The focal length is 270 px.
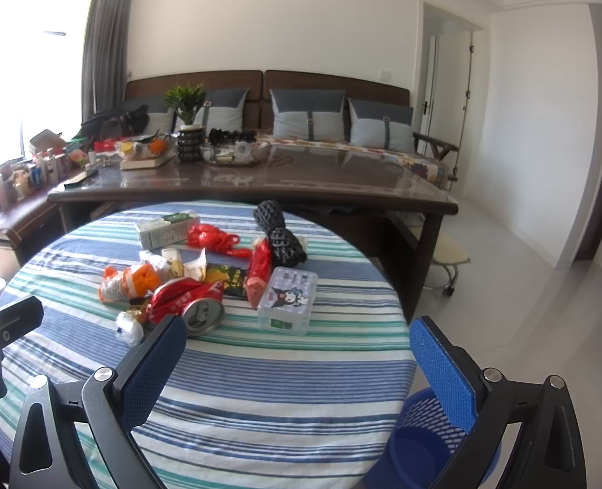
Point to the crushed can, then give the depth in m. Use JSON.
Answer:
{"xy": [197, 304], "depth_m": 0.254}

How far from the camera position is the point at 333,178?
0.775 meters

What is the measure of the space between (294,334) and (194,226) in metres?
0.265

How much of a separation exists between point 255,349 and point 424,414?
47.6cm

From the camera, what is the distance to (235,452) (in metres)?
0.165

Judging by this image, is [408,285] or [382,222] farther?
[382,222]

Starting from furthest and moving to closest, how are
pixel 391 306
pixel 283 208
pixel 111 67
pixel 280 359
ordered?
pixel 111 67 → pixel 283 208 → pixel 391 306 → pixel 280 359

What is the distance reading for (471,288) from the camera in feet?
3.750

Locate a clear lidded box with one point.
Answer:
(287,300)

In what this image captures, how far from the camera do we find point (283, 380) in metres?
0.239

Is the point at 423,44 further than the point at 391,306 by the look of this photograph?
Yes

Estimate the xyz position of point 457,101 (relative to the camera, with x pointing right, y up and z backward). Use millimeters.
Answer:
(1824, 1641, -2389)

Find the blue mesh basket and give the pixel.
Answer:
(424, 443)

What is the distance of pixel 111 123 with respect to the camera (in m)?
1.455

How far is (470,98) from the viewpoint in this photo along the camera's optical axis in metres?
2.183

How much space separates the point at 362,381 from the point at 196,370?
0.168m

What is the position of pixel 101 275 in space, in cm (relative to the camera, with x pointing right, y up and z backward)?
(-31.1, -5.0, -33.2)

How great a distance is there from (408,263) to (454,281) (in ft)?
1.195

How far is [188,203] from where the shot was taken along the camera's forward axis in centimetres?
61.2

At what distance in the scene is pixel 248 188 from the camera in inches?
24.95
